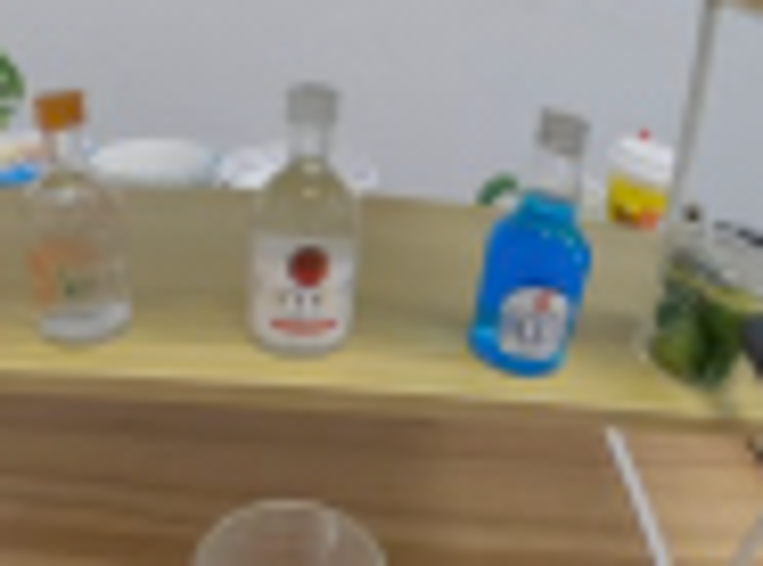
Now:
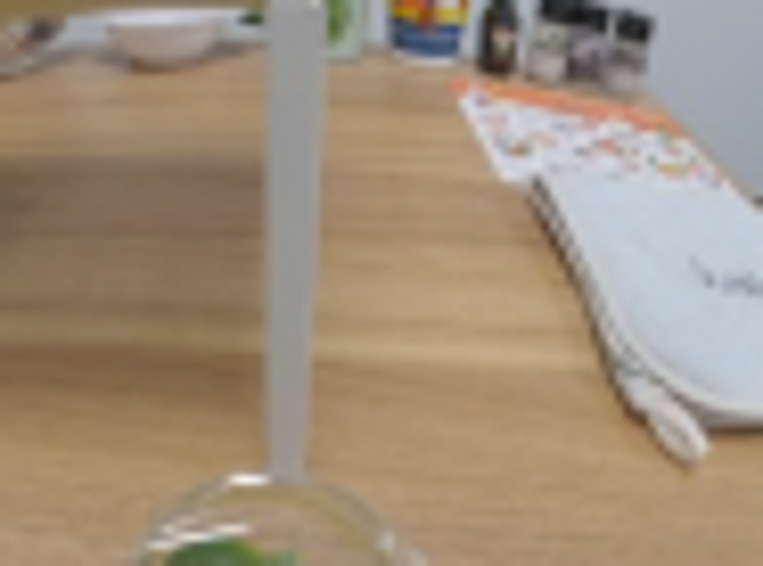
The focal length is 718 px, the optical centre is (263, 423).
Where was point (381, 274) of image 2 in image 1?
[683, 496]
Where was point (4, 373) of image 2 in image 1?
out of view
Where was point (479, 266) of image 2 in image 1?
[730, 486]
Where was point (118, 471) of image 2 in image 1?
out of view
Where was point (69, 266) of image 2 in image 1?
[495, 487]
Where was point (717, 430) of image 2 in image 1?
out of view
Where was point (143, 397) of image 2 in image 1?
out of view
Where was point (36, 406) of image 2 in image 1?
out of view
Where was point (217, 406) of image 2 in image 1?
out of view
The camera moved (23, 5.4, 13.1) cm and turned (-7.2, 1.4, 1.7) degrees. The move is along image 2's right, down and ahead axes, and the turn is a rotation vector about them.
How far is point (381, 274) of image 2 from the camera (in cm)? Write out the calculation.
Same point in image 1: (683, 496)
Lens distortion: too large to triangulate
Depth ≈ 31.7 cm
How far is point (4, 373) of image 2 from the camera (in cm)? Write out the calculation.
Same point in image 1: out of view, so can't triangulate
Depth ≈ 27.1 cm
